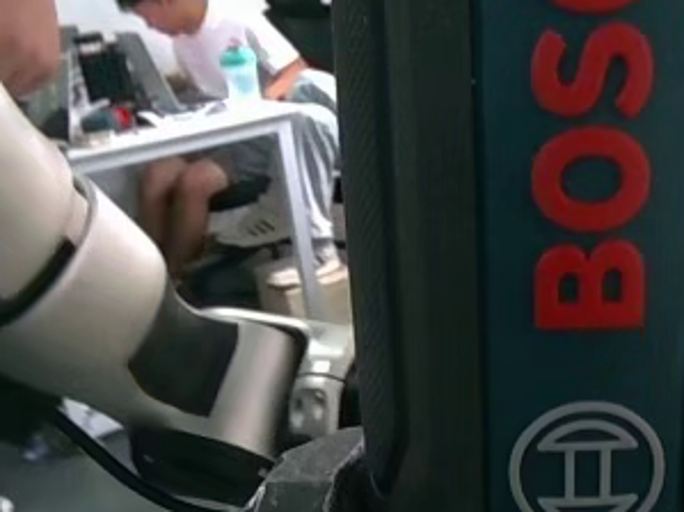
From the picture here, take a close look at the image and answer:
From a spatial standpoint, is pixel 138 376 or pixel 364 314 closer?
pixel 364 314

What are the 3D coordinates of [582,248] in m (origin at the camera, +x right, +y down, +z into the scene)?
(0.017, -0.001, 0.061)

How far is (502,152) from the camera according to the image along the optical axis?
6.1cm

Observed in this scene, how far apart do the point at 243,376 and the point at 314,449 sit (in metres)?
0.242

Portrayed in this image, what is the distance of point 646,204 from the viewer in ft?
0.197

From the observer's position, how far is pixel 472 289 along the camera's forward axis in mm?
63

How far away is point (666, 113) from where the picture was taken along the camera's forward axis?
0.194 ft

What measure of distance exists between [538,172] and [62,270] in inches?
9.75

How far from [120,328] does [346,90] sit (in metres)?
0.248

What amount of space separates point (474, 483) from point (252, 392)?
0.843ft

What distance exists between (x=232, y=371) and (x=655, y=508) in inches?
10.40

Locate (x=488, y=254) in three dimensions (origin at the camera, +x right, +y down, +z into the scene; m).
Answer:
(0.010, 0.000, 0.062)

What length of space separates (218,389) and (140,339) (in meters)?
0.031

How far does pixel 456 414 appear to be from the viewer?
6.5 cm

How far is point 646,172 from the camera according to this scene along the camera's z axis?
6.0 cm

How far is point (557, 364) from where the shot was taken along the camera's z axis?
6.2 cm

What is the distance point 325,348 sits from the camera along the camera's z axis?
0.337 metres

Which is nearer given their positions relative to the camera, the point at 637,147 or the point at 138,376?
the point at 637,147

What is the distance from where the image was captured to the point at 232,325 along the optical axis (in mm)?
328

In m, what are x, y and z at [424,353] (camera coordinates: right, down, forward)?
(0.006, 0.007, 0.066)

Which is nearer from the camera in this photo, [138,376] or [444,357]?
[444,357]
